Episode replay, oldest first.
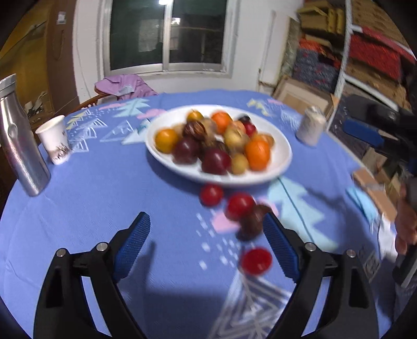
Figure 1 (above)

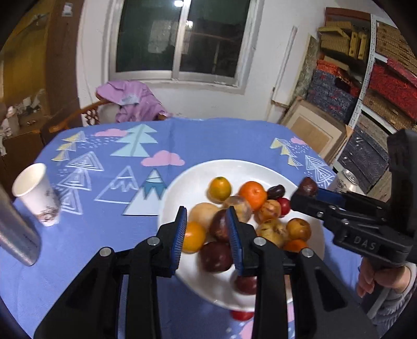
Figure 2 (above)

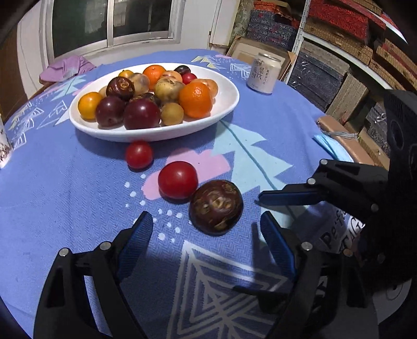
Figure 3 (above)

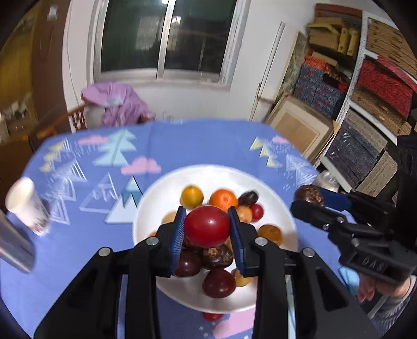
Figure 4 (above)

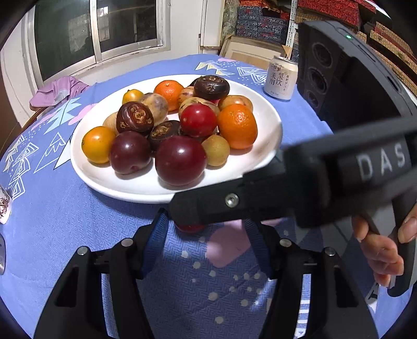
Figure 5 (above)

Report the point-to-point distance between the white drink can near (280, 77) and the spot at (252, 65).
24.2 cm.
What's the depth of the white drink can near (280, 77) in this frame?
25.3 cm.
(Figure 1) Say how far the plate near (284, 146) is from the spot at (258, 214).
17.3 cm.
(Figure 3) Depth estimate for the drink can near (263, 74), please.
28.2 cm.
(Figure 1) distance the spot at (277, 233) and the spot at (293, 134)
37.8 cm.
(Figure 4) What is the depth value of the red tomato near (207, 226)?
10.0 cm.
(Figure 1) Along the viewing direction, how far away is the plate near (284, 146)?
26.6 cm.
